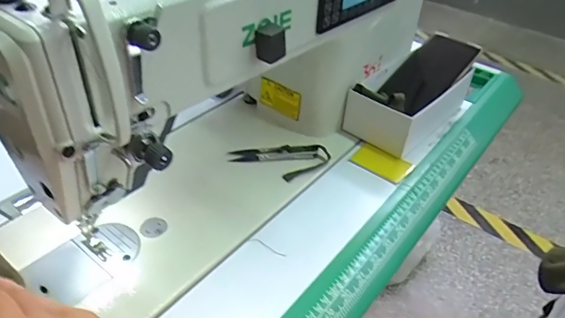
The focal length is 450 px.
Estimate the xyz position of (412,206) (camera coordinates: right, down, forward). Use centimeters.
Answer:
(13.9, 5.1, 48.2)

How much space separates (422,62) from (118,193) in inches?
19.30

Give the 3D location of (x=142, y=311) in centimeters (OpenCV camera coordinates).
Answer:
(-11.4, 12.4, 36.9)

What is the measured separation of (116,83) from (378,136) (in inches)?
18.23

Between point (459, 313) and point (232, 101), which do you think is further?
point (459, 313)

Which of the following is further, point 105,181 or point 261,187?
point 261,187

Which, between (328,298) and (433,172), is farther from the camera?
(433,172)

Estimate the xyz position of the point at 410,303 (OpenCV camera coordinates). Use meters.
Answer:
(0.360, 0.406, 1.265)

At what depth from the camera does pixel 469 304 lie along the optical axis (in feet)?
4.262

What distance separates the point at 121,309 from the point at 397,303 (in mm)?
1028

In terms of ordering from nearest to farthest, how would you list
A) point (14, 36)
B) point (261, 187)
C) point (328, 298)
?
point (14, 36), point (328, 298), point (261, 187)

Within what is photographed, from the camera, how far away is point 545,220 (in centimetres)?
160.6

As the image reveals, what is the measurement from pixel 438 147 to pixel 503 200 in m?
1.297

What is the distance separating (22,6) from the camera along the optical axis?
26.2cm

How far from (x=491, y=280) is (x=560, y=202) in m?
0.569

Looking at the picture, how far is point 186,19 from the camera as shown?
0.319 m

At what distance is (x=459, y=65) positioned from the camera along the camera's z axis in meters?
0.654

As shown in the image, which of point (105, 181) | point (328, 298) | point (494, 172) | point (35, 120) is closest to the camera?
point (35, 120)

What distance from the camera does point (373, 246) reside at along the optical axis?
0.433 metres

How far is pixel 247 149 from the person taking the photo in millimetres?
522

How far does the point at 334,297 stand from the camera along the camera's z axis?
38.8cm

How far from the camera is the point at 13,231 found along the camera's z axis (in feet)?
1.368

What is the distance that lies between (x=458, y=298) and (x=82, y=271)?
118.5 cm
